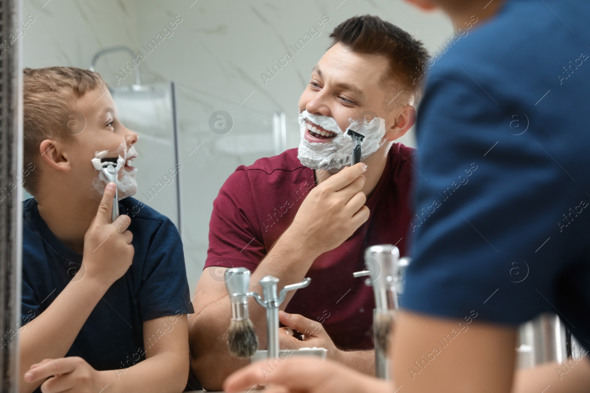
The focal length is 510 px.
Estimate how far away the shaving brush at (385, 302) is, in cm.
56.8
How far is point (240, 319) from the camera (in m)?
0.586
